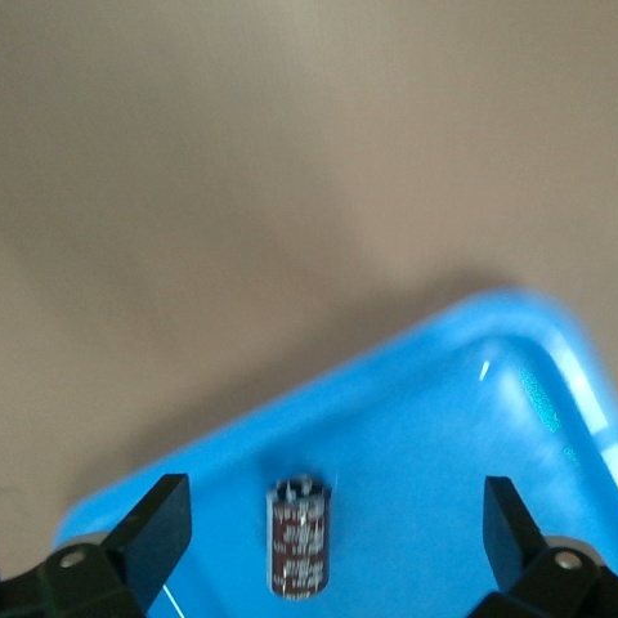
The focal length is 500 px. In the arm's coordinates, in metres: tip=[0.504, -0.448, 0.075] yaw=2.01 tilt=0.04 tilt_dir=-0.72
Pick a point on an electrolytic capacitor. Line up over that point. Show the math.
Electrolytic capacitor: pixel (299, 537)
Spot straight below the gripper: (352, 429)
Gap right in the image ≈ -0.023 m
Gap up in the image ≈ -0.042 m
Image right, in the arm's axes = (cos(yaw), sin(yaw)) = (cos(2.01), sin(2.01)) = (-0.425, 0.905)
Image up, in the arm's axes = (-sin(yaw), cos(yaw)) = (-0.905, -0.425)
Move = gap right × image right + gap up × image up = -0.023 × (-0.425, 0.905) + (-0.042) × (-0.905, -0.425) = (0.048, -0.003) m
Goal = tip + move = (0.504, -0.448) + (0.048, -0.003) = (0.552, -0.451) m
Length of the move = √(0.048² + (-0.003)²) = 0.048 m
Lined up to begin with (within 0.02 m)? 0.048 ≥ 0.02, so no
